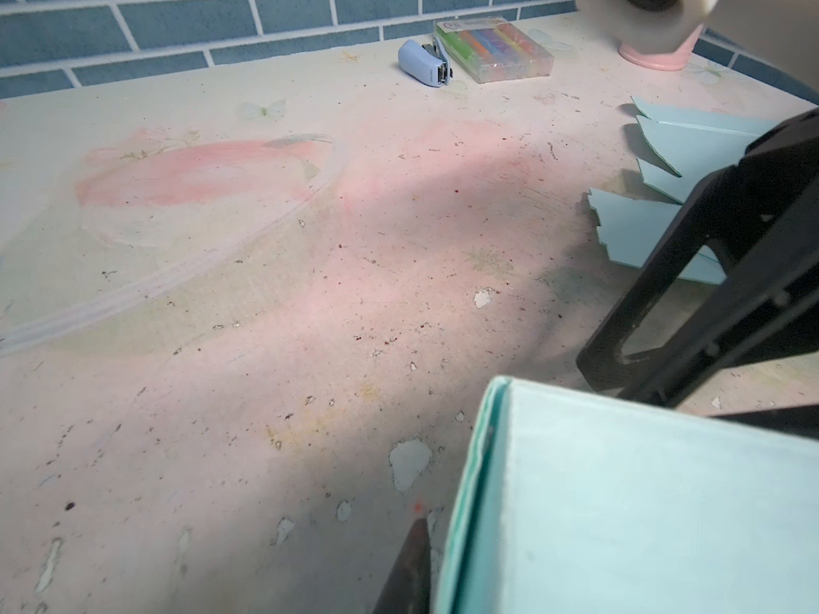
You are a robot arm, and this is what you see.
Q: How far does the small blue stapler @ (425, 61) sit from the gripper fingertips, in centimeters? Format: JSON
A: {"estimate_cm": 42.5}
